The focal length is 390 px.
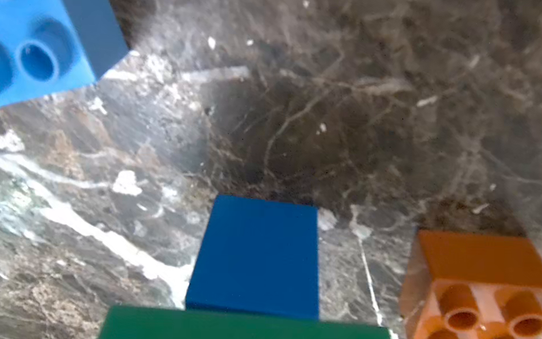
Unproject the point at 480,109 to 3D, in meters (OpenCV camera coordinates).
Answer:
(0.052, -0.014, 0.100)

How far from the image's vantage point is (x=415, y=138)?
0.346ft

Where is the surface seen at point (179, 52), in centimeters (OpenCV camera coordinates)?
(-2.4, -2.8, 9.8)

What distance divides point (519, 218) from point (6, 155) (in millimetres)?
158

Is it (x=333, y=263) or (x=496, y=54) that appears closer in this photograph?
(x=496, y=54)

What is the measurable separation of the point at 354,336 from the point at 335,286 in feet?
0.171

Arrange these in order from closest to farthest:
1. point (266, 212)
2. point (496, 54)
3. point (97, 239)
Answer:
point (496, 54) < point (266, 212) < point (97, 239)

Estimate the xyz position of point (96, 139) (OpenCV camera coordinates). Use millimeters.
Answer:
(-53, -8, 114)

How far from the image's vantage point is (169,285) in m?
0.146

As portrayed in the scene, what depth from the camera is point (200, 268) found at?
0.099m

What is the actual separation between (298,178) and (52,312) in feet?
0.417

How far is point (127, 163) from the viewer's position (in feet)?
0.386

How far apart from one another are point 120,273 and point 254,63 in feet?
0.310

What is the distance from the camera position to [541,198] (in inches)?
4.40

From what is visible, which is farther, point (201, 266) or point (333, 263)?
point (333, 263)

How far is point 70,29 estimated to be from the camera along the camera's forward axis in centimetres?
7.7

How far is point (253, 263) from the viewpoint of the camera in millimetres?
101

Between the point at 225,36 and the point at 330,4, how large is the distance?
0.026m

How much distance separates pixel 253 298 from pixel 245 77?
52mm

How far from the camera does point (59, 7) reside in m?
0.075

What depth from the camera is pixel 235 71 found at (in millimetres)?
100

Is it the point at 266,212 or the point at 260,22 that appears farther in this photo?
the point at 266,212

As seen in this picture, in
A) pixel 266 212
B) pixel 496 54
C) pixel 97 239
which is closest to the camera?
pixel 496 54
